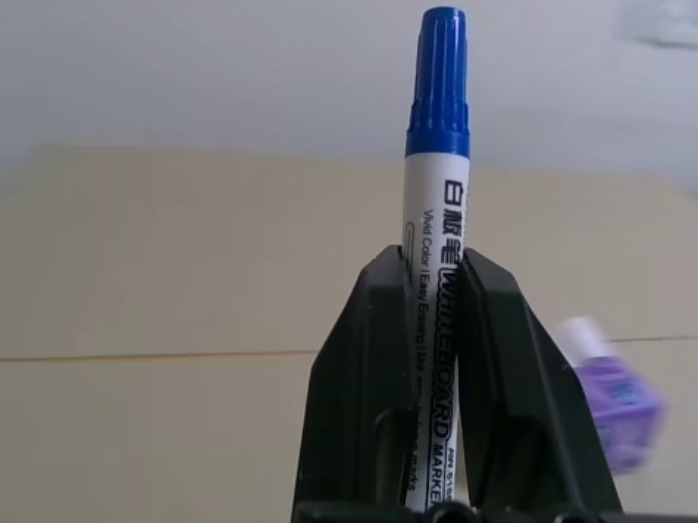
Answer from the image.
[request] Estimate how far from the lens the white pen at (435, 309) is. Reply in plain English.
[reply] The white pen at (435, 309) is at a depth of 0.121 m.
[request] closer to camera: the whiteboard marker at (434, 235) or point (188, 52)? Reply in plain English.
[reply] The whiteboard marker at (434, 235) and point (188, 52) differ in depth, and the closer of them is the whiteboard marker at (434, 235).
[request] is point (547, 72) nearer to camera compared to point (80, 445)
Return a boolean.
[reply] false
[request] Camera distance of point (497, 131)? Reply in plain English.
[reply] Point (497, 131) has a depth from the camera of 1.051 m.
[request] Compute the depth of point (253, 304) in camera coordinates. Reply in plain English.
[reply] The estimated depth of point (253, 304) from the camera is 0.549 m.
